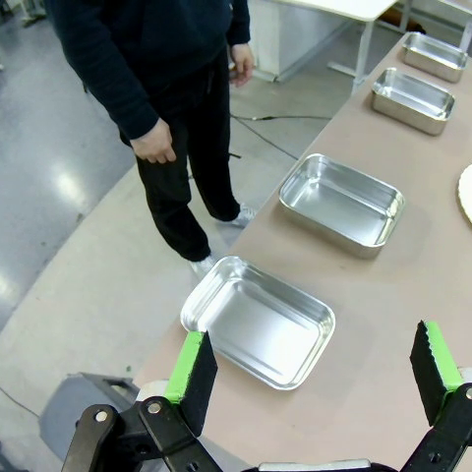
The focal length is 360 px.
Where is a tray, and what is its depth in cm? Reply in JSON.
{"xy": [268, 326], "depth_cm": 50.1}
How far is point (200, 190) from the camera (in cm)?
139.8
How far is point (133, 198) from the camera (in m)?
1.736
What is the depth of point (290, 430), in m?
0.428
